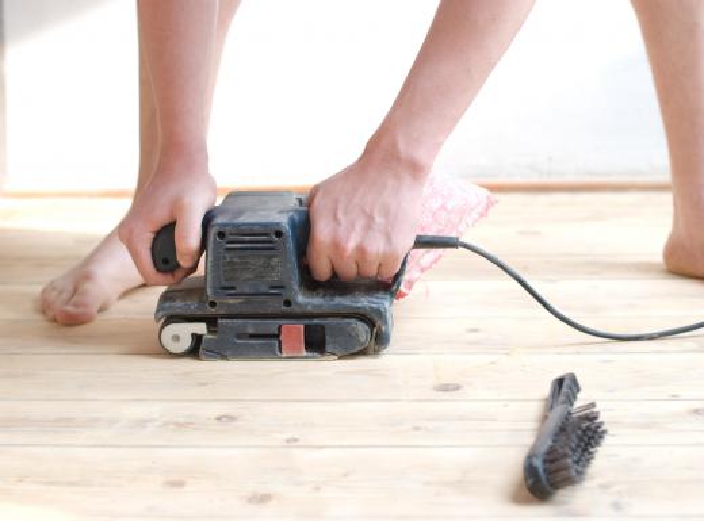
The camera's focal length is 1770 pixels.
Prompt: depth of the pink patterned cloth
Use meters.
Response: 2.17 m

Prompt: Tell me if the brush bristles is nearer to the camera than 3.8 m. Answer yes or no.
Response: yes

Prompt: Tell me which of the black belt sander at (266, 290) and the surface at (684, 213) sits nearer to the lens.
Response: the black belt sander at (266, 290)

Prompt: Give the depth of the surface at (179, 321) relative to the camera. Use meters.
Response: 1.98 m

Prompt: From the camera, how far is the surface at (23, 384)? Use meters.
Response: 1.91 m

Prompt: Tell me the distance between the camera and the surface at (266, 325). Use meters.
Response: 1.96 m

